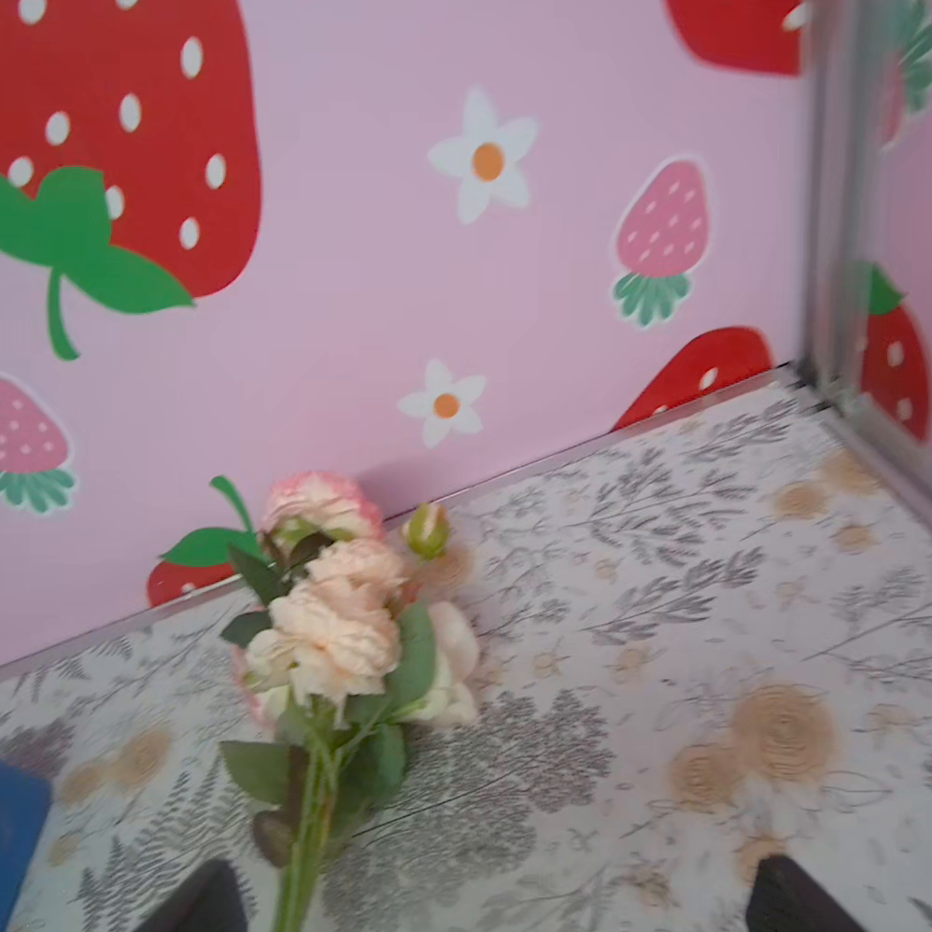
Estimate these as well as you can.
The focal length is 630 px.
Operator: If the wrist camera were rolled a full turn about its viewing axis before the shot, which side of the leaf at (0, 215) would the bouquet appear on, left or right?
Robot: right
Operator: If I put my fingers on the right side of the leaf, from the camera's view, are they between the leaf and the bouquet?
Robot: yes
